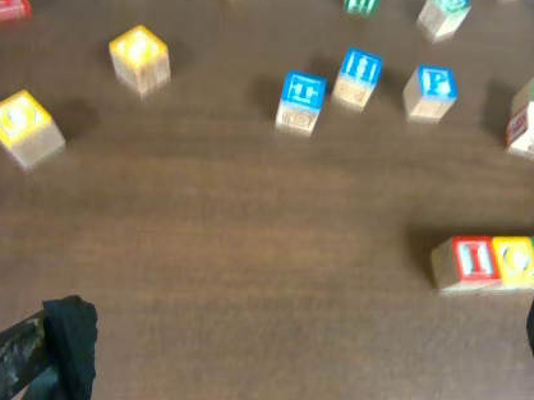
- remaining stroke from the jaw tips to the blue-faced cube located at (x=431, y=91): 0.257 m
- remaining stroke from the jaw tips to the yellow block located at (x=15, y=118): 0.174 m
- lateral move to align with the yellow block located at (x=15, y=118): 0.176 m left
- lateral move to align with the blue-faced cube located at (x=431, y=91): 0.106 m right
